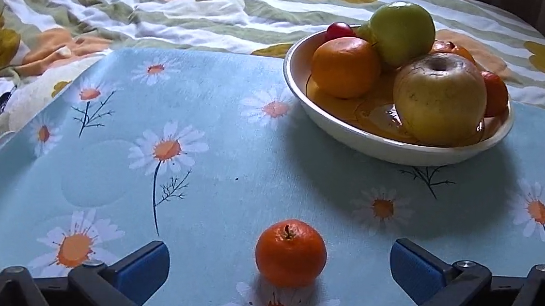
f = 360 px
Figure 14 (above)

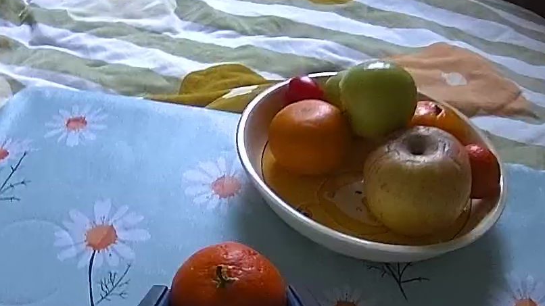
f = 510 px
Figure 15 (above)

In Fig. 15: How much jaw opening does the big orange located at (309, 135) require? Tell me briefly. That'd be about 6.0 cm.
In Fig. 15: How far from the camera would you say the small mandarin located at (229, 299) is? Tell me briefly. 13.4 cm from the camera.
